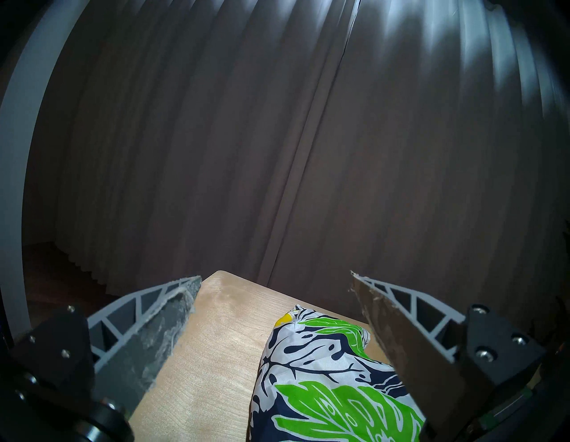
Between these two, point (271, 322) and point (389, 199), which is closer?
point (271, 322)

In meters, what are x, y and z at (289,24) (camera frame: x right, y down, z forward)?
(0.048, -1.032, 1.003)

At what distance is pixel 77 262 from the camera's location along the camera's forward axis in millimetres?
1345

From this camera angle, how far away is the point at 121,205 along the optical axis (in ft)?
4.019

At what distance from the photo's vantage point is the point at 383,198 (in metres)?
1.007

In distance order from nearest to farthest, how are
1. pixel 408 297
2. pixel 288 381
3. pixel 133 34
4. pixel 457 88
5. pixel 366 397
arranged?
1. pixel 408 297
2. pixel 366 397
3. pixel 288 381
4. pixel 457 88
5. pixel 133 34

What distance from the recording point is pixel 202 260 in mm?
1163

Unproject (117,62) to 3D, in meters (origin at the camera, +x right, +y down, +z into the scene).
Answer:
(-1.098, -1.061, 1.177)

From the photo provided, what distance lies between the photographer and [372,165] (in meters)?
1.006

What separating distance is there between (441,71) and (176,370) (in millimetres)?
1510

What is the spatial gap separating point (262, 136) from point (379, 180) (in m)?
0.613

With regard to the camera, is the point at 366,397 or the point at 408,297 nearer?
the point at 408,297

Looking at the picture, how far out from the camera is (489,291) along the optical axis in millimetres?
911

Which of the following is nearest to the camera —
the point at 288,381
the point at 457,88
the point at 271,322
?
the point at 288,381

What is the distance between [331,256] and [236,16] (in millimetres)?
1416

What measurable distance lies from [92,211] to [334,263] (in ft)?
5.113

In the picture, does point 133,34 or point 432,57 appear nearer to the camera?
point 432,57

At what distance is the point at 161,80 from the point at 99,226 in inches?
39.17

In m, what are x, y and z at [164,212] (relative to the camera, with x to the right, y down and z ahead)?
(-0.650, -0.041, 1.175)

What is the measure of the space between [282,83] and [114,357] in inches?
48.04

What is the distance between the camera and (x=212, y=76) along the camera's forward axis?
108.0 cm

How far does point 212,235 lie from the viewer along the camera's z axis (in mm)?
1144

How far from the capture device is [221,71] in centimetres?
107.1
